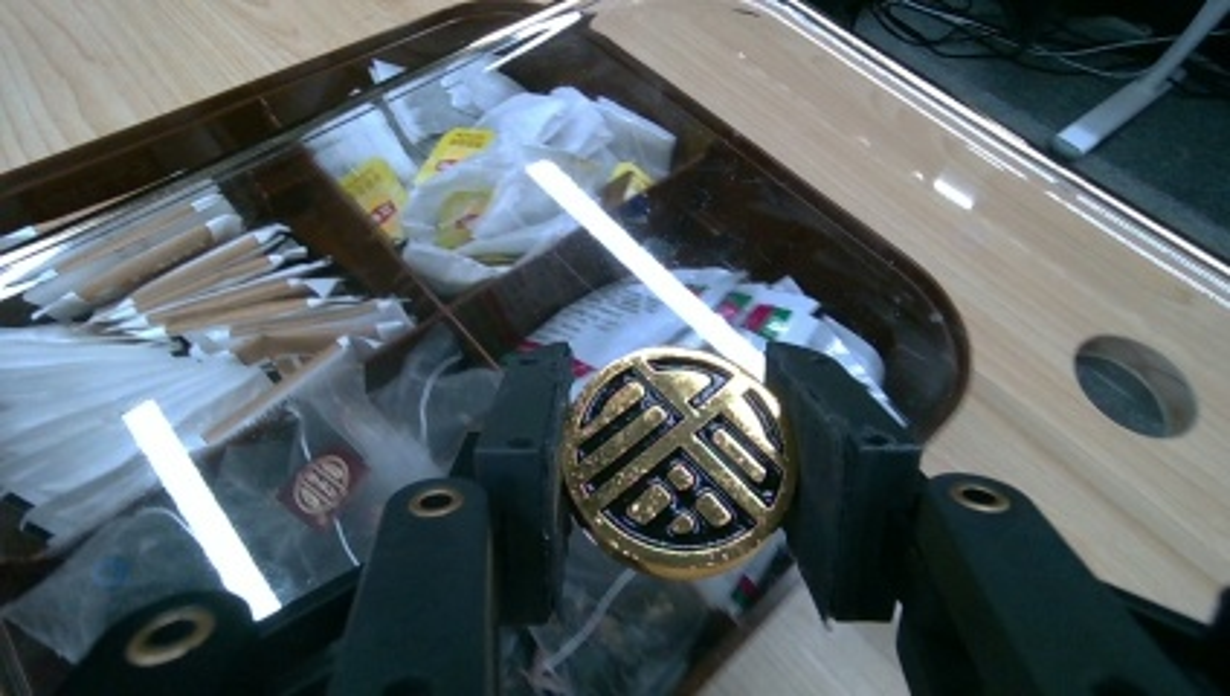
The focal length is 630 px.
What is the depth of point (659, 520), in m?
0.080
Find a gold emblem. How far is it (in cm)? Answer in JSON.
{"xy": [677, 471], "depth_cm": 8.3}
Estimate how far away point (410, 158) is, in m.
0.249
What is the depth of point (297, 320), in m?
0.192
